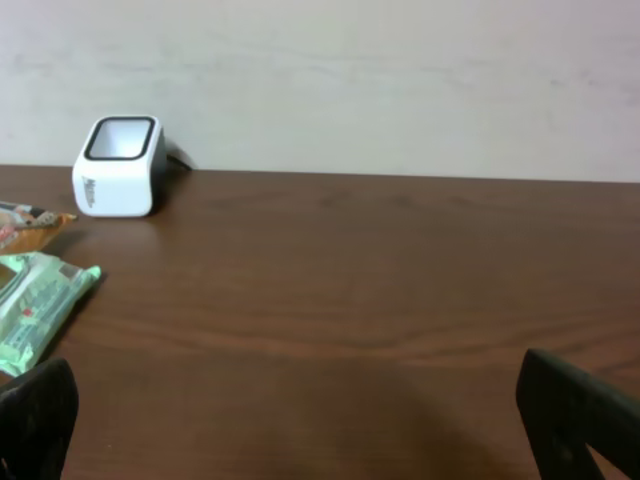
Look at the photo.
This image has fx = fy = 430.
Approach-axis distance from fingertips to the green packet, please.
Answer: 17 centimeters
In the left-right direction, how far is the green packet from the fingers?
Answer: 20 centimeters to the left
